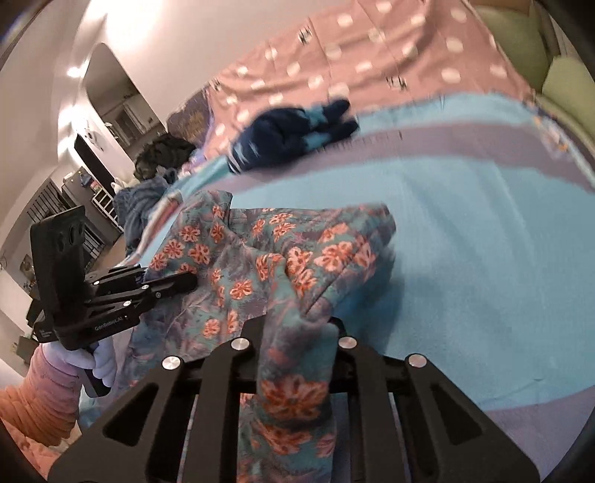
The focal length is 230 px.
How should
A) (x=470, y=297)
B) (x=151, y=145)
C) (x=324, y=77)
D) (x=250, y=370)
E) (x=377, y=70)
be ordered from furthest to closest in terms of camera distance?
(x=151, y=145) > (x=324, y=77) > (x=377, y=70) > (x=470, y=297) > (x=250, y=370)

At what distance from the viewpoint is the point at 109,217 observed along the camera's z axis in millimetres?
3122

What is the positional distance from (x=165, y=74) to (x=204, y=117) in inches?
26.70

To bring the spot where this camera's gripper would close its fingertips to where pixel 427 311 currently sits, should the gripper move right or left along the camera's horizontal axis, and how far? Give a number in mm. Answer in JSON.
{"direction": "right", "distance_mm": 78}

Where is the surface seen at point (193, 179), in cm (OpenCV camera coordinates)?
(-39.3, -24.6, 80.9)

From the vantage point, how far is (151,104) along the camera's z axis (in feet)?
4.706

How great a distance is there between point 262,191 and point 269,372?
0.276 metres

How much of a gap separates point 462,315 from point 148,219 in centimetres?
107.6

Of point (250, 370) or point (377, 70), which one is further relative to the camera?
point (377, 70)

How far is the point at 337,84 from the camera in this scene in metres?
0.643

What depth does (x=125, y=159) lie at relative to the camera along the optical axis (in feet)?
7.385

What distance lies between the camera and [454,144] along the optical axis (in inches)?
8.21

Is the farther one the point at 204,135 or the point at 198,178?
the point at 204,135

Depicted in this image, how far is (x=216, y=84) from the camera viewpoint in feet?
3.394

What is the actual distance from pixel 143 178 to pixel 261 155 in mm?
1208

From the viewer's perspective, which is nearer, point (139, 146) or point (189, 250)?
point (189, 250)

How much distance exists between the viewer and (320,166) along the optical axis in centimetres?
28.9

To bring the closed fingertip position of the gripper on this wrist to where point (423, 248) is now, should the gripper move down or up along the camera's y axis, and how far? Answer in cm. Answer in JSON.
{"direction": "up", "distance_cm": 3.2}

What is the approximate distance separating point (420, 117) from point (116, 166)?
3422mm

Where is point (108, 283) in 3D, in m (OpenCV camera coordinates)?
(-0.164, 0.037, 0.149)

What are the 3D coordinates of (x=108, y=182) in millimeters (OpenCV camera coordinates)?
(-2981, -951, 2684)

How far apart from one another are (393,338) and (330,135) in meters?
0.323

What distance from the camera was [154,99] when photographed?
1380 mm

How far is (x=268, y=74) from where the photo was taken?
869 mm

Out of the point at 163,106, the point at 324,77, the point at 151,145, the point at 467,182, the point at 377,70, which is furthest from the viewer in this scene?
the point at 163,106

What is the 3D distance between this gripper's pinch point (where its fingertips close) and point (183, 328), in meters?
0.082

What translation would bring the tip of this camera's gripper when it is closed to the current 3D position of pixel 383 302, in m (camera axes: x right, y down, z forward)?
(0.055, 0.001, 0.002)
